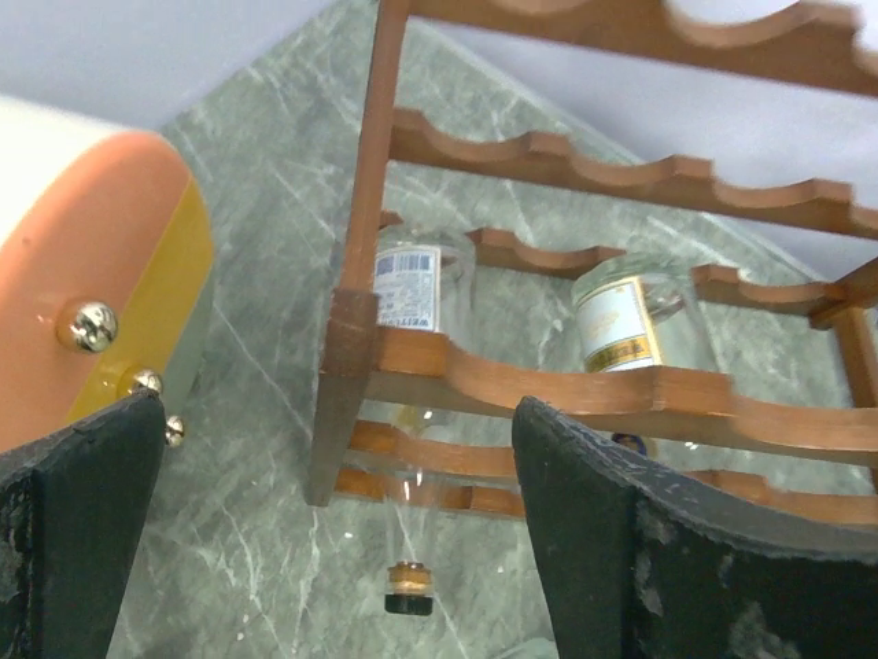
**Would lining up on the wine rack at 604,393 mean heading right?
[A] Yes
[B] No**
[A] Yes

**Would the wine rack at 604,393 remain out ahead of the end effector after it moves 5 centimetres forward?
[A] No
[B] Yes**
[A] No

